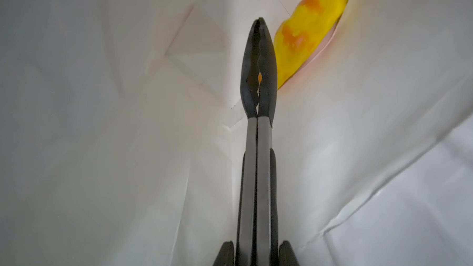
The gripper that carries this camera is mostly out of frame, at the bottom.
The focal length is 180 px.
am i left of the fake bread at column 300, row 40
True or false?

True

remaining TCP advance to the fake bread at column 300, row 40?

Roughly 17 cm

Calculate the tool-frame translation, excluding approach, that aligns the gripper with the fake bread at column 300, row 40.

5 cm to the right / 10 cm up

